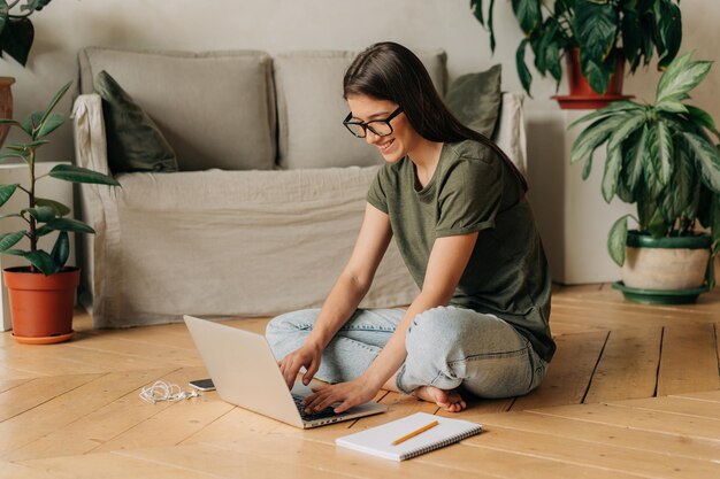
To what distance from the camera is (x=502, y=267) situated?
7.30ft

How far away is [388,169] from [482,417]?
0.60 metres

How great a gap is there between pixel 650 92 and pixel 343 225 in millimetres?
1881

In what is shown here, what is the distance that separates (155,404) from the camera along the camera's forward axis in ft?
7.41

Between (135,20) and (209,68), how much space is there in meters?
0.39

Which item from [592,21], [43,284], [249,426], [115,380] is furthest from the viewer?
[592,21]

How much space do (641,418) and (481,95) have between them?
182cm

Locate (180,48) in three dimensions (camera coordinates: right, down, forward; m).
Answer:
(-0.71, -0.76, 3.97)

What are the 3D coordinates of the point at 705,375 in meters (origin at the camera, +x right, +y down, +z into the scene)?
(0.87, 0.34, 2.52)

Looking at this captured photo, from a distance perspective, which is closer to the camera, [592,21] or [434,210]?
[434,210]

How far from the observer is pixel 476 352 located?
6.87 feet

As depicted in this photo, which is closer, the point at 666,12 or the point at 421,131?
the point at 421,131

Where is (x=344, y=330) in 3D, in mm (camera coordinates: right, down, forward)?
(-37, 218, 2408)

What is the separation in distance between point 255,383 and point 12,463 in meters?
0.49

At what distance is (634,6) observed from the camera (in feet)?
12.1

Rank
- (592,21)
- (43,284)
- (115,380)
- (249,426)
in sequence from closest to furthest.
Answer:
(249,426), (115,380), (43,284), (592,21)

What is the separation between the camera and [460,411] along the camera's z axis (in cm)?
217

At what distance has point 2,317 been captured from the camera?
10.3 feet

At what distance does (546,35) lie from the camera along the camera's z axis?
3982 mm

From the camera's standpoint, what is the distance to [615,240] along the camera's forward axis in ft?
11.3

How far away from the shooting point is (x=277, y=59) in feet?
13.1

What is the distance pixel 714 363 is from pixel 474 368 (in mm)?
876
